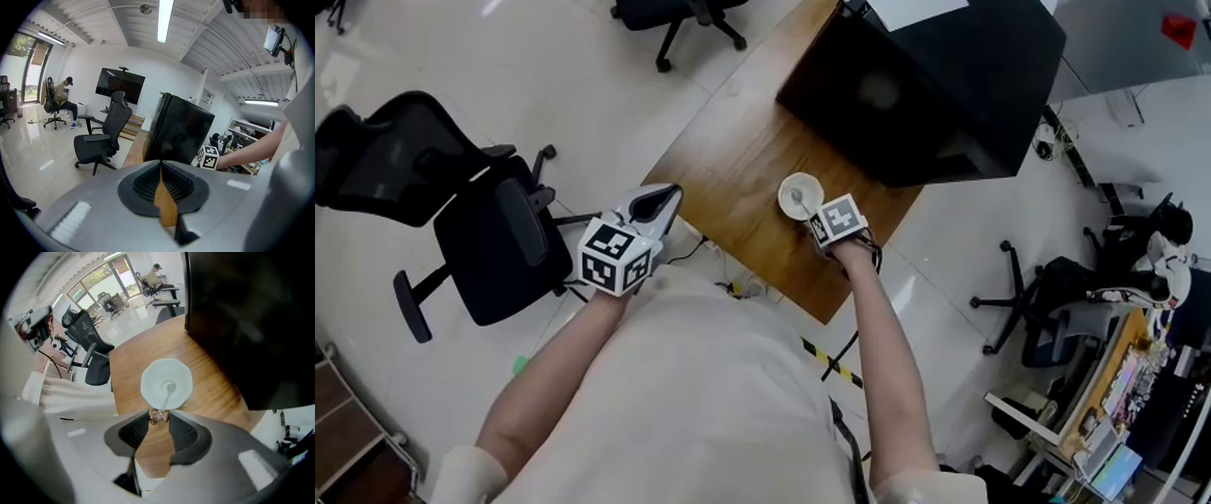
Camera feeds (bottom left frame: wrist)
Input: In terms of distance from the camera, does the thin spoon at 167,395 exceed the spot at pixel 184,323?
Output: no
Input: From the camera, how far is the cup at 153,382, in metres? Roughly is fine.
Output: 0.16 metres
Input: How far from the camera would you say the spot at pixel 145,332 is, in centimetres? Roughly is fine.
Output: 34 centimetres
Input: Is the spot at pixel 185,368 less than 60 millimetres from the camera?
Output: no
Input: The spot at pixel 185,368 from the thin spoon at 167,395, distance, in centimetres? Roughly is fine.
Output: 7 centimetres
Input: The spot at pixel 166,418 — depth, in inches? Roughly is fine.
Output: 4 inches
